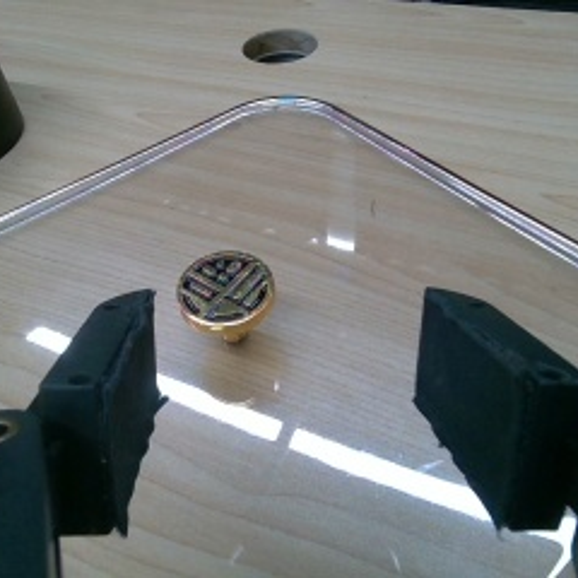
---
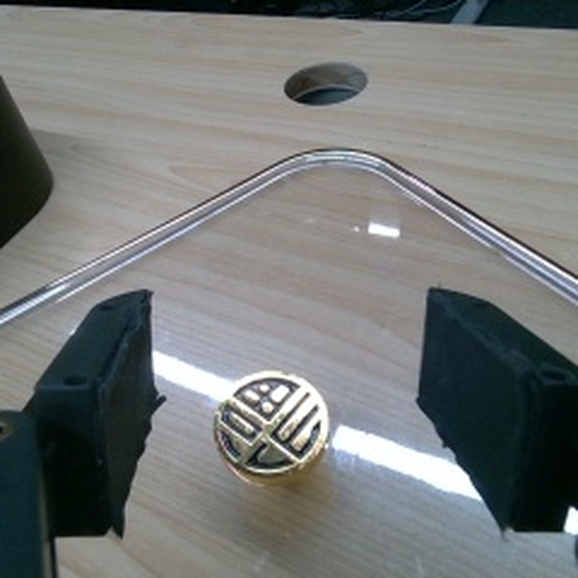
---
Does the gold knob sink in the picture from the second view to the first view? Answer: no
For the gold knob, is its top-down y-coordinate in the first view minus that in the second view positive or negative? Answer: negative
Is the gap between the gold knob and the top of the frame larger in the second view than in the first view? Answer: yes
